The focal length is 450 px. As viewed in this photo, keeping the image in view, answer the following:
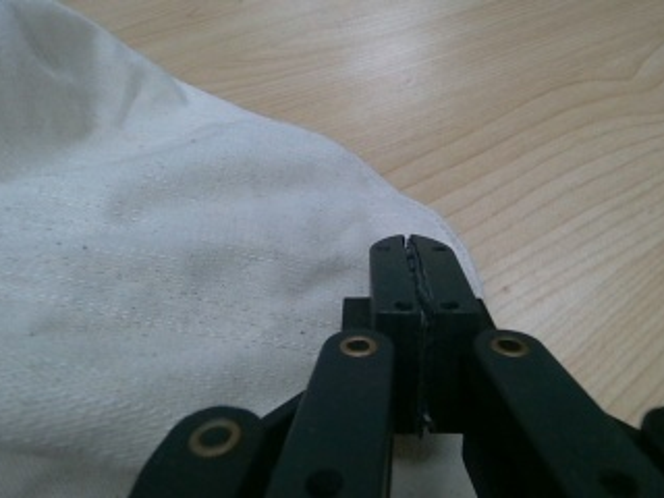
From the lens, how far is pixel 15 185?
167 millimetres

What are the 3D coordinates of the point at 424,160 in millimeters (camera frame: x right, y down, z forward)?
(39, -37, 187)

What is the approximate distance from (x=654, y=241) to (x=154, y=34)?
25.5cm

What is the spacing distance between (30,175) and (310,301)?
12.3 cm

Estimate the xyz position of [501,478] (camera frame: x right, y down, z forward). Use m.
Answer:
(0.024, 0.033, 0.063)

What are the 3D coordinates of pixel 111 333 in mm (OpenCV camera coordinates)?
(-56, 21, 118)

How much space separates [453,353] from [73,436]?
81 millimetres

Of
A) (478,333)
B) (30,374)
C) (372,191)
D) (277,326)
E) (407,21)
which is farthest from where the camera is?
(407,21)

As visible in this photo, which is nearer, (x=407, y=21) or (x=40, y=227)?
(x=40, y=227)

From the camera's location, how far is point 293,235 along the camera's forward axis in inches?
5.89

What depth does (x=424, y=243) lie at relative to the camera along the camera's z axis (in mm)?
111

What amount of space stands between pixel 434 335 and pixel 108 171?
13.9 centimetres

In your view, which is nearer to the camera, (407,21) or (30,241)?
(30,241)

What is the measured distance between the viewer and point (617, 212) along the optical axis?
168 millimetres

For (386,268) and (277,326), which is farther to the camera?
(277,326)

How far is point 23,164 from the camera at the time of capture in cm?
17.9

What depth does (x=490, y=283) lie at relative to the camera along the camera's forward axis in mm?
155

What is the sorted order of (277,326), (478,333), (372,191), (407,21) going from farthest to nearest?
(407,21) → (372,191) → (277,326) → (478,333)

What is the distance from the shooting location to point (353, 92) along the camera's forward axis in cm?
21.1

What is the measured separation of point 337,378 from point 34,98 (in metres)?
0.182

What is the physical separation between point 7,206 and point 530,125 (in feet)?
0.664

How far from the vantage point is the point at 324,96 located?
21.0 centimetres

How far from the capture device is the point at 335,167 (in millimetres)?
172
